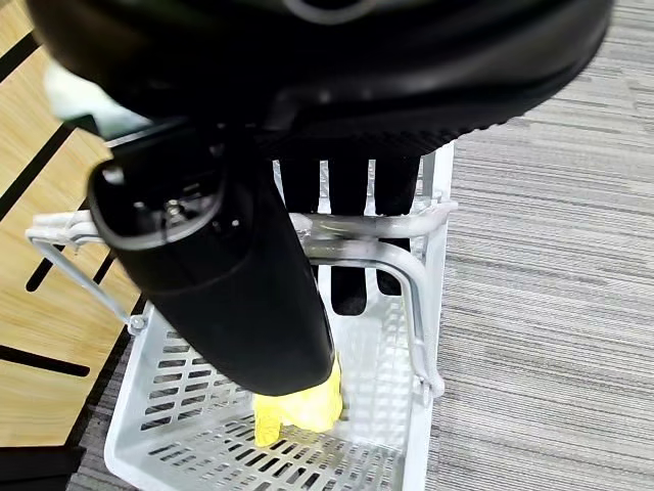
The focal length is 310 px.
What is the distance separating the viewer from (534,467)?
0.492 m

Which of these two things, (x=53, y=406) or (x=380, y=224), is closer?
(x=380, y=224)

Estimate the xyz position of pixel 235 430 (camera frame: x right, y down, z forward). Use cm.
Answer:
(-10.2, 19.7, 34.8)

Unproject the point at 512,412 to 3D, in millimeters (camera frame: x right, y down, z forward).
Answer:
(323, 272, 533)

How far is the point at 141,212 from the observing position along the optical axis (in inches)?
2.37

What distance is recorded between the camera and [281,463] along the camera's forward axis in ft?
1.060

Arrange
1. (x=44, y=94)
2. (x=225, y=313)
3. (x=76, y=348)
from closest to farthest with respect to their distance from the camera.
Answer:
(x=225, y=313)
(x=44, y=94)
(x=76, y=348)

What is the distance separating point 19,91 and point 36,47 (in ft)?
0.215

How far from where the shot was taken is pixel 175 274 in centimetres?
6.0

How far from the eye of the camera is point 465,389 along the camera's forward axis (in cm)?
55.7

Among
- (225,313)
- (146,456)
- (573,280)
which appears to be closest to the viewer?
(225,313)

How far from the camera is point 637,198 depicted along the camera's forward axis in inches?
28.78

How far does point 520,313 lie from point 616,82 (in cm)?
90.7

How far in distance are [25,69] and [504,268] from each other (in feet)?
2.815

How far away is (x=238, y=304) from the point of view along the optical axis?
0.069 m

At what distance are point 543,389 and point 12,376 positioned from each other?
2.701ft

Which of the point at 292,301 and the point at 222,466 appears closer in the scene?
the point at 292,301

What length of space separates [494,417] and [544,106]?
89.6cm

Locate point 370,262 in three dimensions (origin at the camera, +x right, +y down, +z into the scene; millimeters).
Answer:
(15, 2, 101)

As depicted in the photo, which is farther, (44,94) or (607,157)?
(607,157)

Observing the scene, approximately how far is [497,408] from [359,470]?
1.095ft

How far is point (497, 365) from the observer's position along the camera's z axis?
57.1 centimetres

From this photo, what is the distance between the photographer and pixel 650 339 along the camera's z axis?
1.875ft
